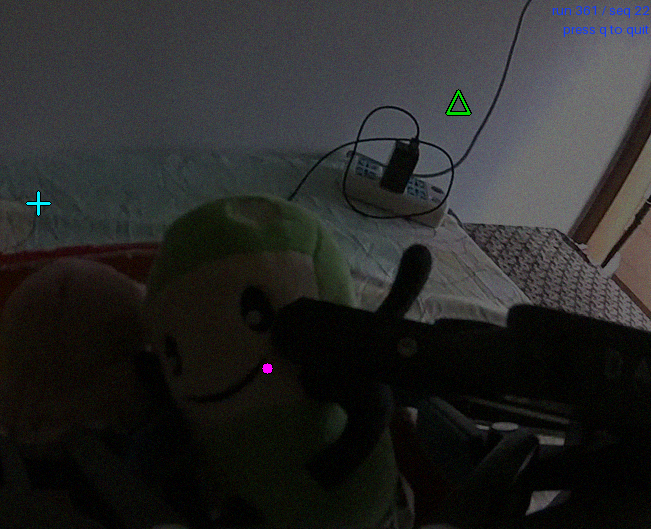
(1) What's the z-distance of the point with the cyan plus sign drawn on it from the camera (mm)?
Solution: 429
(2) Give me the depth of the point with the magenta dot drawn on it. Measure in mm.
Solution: 120
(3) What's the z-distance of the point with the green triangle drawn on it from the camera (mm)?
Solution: 811
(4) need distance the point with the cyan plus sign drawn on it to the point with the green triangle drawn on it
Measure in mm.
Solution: 725
